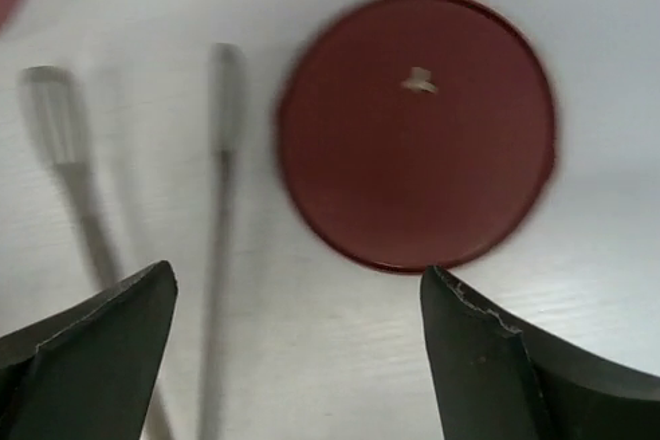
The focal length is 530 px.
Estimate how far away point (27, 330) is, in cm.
9.3
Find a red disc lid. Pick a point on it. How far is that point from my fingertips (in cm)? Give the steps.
Where the fingertips would meet: pixel (296, 278), depth ≈ 14.9 cm
Red disc lid: pixel (417, 128), depth ≈ 26.0 cm
Forward = object depth − fingertip depth = 26.0 − 14.9 = 11.1 cm
Right of the fingertips ≈ 5.5 cm
Down from the fingertips ≈ -6.2 cm
Distance = √(forward² + right² + down²) = √(11.1² + 5.5² + (-6.2)²) = 13.9 cm
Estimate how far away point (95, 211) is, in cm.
31.9
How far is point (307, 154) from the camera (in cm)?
27.5
